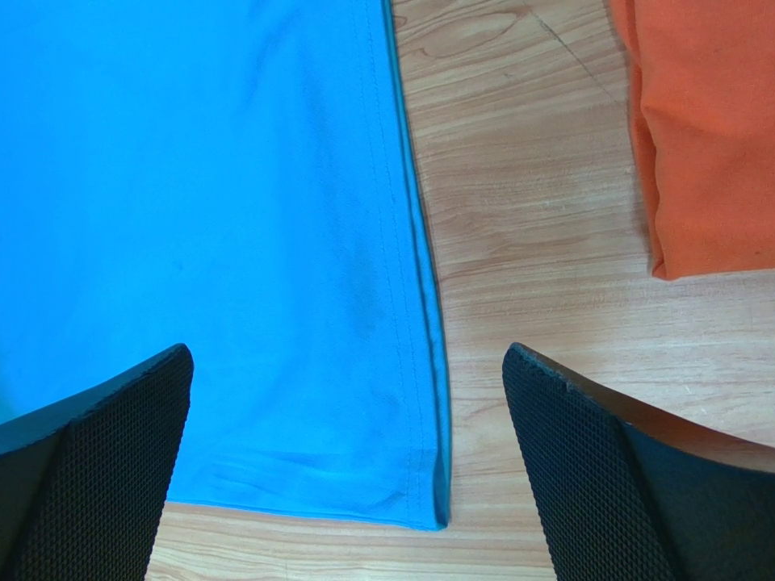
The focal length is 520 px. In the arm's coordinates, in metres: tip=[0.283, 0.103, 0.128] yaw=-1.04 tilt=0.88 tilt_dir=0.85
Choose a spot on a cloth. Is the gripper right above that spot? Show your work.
Cloth: at (131, 184)
Where the gripper would land: (439, 310)
Error right in the picture ~ -0.193 m
Error up in the picture ~ 0.075 m
Picture right, in the arm's axes = (cos(yaw), sin(yaw)) = (cos(-1.04), sin(-1.04)) = (0.506, -0.862)
Picture up, in the arm's axes = (-sin(yaw), cos(yaw)) = (0.862, 0.506)
Move = error right * picture right + error up * picture up = -0.193 * (0.506, -0.862) + 0.075 * (0.862, 0.506) = (-0.033, 0.204) m
Goal = tip + move = (0.283, 0.103) + (-0.033, 0.204) = (0.250, 0.307) m
Distance to move = sqrt((-0.033)**2 + 0.204**2) = 0.207 m
Lined up (within 0.02 m)? 0.207 >= 0.02, so no
